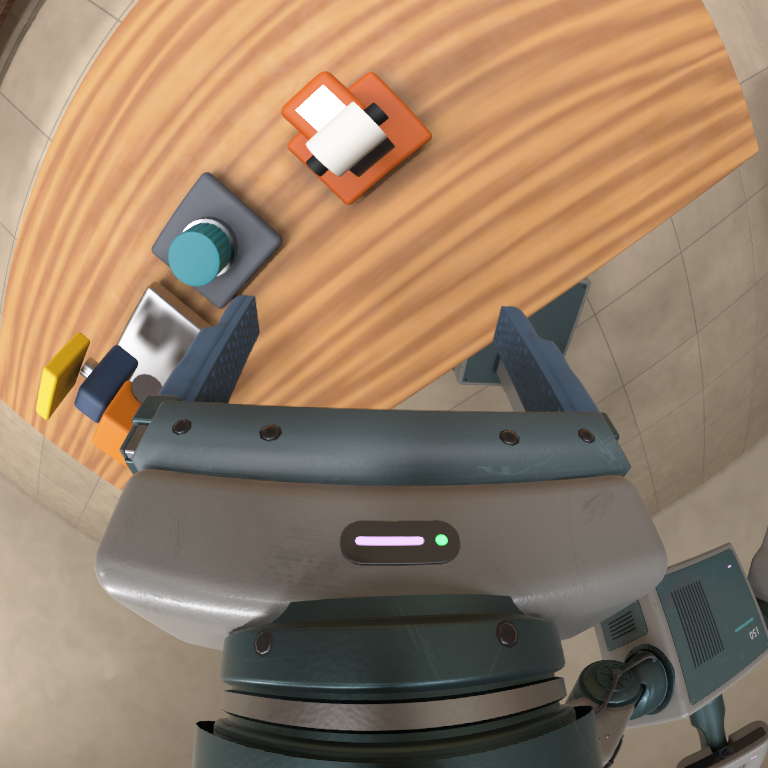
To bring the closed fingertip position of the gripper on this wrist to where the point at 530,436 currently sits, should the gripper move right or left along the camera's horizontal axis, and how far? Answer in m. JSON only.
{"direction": "right", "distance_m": 0.035}

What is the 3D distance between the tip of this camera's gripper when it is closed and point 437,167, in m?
0.43

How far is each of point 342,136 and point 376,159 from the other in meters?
0.14

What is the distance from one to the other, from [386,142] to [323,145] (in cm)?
13.0

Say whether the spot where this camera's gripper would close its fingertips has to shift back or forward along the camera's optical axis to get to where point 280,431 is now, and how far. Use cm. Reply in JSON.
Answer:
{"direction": "back", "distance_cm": 8.9}

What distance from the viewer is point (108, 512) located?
2.65 meters

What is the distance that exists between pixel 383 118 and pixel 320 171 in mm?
57

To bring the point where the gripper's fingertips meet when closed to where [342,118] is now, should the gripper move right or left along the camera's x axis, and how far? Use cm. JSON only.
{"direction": "left", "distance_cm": 2.5}

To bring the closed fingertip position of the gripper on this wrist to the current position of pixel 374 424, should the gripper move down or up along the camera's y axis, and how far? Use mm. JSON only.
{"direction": "down", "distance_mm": 39}

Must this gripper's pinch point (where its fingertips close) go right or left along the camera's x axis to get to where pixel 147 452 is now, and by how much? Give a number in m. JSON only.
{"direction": "left", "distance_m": 0.047}

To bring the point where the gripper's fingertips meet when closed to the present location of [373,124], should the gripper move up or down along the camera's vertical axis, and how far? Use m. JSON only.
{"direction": "up", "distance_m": 0.136}

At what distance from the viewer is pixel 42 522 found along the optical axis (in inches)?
102.96

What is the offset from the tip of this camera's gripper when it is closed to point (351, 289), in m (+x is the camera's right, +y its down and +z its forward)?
(-0.052, -0.128, 0.429)

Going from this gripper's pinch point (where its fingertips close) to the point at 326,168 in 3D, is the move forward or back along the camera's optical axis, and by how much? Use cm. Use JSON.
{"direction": "forward", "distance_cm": 5.8}

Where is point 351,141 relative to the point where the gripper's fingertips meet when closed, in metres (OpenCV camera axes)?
(-0.019, -0.126, 0.037)

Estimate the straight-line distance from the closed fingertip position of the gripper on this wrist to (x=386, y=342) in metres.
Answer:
0.50

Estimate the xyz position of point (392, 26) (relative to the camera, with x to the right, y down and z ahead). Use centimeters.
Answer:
(1.2, -49.1, 32.5)

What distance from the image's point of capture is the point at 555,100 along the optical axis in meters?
0.39

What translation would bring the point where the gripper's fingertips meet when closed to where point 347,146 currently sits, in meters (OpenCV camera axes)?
(-0.021, -0.124, 0.039)

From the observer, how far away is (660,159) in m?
0.42
